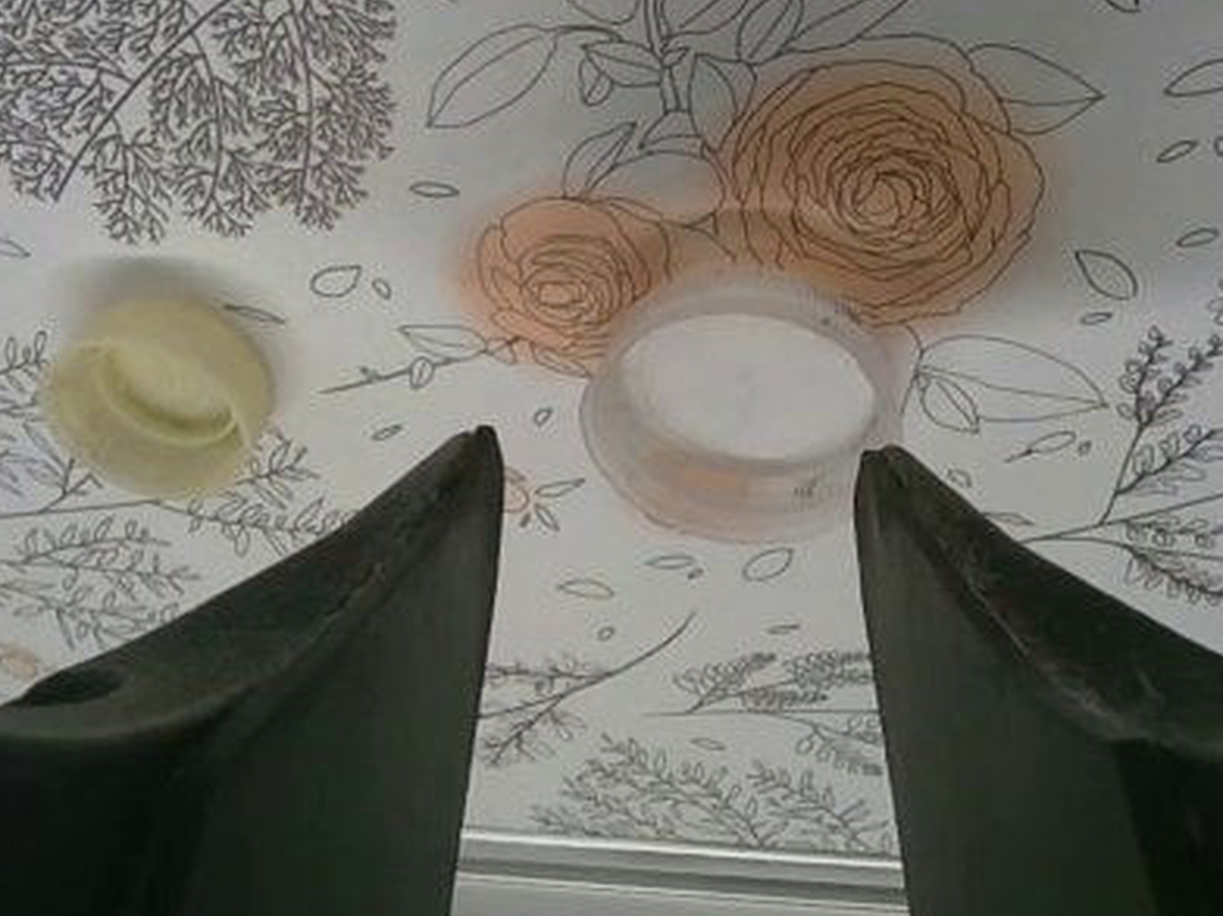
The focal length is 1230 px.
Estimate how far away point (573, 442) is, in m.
0.18
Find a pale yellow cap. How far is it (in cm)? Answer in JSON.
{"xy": [161, 392], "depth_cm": 18.5}
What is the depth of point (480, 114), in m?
0.15
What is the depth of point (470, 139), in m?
0.15
